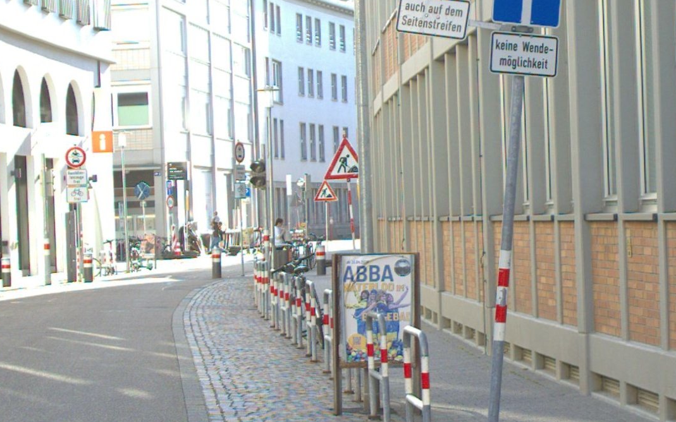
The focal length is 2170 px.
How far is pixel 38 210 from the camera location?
72.4 metres

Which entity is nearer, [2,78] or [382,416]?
[382,416]

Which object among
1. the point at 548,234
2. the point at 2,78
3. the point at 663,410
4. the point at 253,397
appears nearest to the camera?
the point at 663,410

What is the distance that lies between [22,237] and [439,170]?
39.1m

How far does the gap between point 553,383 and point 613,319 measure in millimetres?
1665

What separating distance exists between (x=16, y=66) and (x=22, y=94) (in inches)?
40.6

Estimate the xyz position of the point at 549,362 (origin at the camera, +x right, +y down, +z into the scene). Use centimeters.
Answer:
(193, 138, 1978)

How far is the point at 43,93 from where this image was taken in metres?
72.2

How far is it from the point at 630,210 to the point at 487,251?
7.46 metres

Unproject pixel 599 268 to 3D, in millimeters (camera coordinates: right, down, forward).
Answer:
(2076, 452, 17282)

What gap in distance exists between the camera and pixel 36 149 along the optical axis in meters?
69.9

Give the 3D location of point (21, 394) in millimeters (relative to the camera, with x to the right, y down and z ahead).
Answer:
(-2781, 1603, 18933)

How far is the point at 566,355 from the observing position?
19110mm

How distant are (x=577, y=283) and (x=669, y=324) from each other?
338 cm

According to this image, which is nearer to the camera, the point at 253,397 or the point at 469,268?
the point at 253,397

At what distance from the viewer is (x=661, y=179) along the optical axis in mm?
15943

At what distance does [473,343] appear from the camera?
24.9m

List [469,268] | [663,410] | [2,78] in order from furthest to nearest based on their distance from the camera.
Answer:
[2,78], [469,268], [663,410]

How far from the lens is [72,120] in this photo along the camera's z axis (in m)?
72.9

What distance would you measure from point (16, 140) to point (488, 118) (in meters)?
43.7

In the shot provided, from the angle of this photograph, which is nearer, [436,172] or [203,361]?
[203,361]

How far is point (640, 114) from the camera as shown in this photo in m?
16.0

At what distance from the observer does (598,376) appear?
689 inches
